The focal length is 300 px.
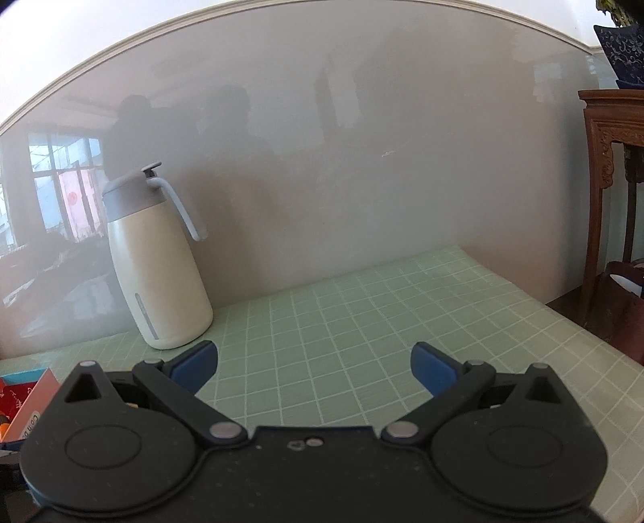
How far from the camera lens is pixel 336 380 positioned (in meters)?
0.287

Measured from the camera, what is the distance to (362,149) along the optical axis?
18.48 inches

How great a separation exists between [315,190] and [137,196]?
0.279 metres

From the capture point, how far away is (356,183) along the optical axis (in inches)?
19.13

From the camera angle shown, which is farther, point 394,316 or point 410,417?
point 394,316

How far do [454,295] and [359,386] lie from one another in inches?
7.86

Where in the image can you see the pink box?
[30, 402]

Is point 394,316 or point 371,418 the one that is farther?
point 394,316

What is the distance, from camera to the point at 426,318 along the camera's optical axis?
0.348 meters

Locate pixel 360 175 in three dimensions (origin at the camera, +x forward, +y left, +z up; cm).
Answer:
(48.3, -7.5, 16.7)

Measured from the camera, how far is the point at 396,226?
1.702 ft

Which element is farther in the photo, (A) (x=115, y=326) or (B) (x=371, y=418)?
(A) (x=115, y=326)

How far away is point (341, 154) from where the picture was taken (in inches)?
18.42

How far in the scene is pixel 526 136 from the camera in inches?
19.54

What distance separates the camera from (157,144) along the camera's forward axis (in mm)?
415

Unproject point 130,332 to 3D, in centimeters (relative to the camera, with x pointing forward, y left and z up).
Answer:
(48.2, 35.0, -11.1)

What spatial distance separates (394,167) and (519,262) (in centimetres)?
39.0

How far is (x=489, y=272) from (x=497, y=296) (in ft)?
0.278

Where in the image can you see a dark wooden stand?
(608,169)
